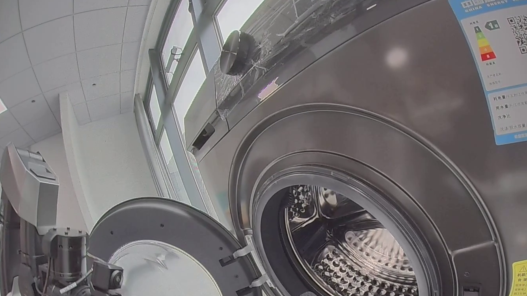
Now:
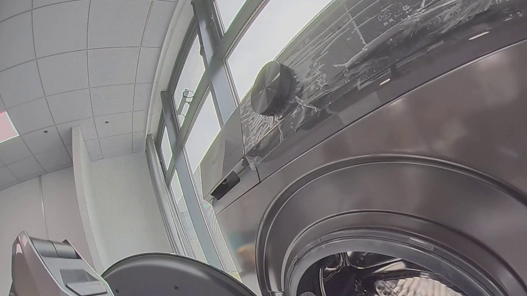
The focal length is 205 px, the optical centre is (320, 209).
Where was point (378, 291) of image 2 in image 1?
[347, 241]
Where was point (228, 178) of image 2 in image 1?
[205, 128]
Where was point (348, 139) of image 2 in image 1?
[287, 93]
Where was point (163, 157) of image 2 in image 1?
[152, 116]
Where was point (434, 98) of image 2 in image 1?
[345, 58]
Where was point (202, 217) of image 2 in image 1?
[191, 174]
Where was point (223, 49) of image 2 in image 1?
[212, 5]
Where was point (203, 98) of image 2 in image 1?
[192, 54]
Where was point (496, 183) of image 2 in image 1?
[393, 125]
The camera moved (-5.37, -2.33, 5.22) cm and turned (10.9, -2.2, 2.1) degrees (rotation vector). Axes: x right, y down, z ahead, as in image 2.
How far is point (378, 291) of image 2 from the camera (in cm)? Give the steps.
In image 1: (347, 241)
Lens distortion: too large to triangulate
Estimated depth ≈ 55.8 cm
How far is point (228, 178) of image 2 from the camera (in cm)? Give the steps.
In image 1: (205, 128)
Lens distortion: too large to triangulate
Estimated depth ≈ 30.4 cm
